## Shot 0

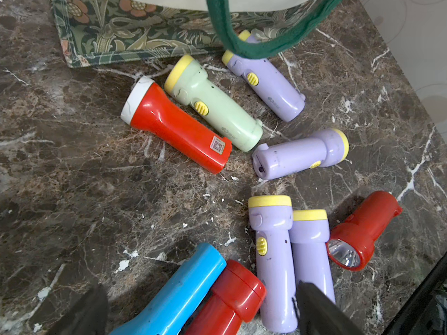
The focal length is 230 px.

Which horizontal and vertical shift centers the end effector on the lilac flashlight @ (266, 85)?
Right: 8.6 cm, then up: 4.1 cm.
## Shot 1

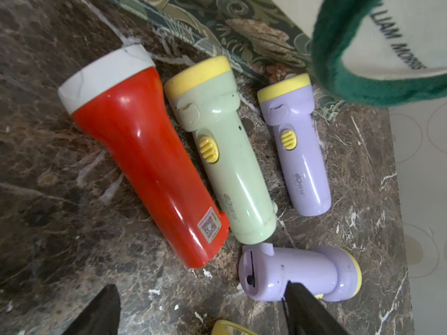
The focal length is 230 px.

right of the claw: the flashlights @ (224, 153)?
Yes.
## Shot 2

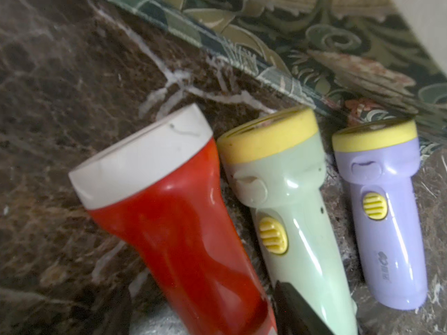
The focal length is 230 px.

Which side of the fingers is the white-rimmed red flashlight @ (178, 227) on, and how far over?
Left: 0.7 cm.
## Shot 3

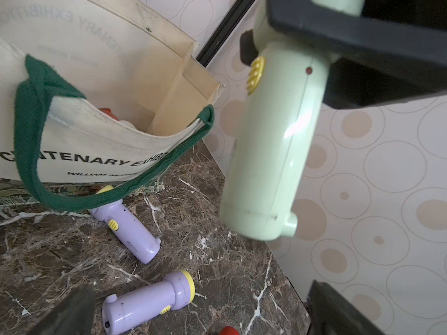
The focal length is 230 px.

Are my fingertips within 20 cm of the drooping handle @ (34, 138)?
Yes.
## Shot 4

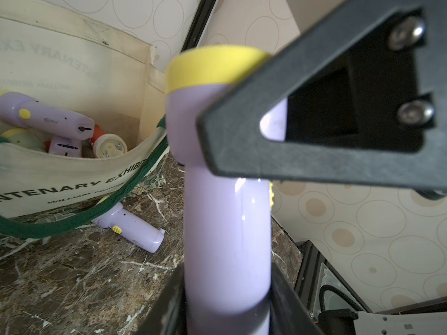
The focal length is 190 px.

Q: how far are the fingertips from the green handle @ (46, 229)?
Approximately 20.8 cm.
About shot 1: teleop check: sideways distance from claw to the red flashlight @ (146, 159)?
Left: 2.8 cm.
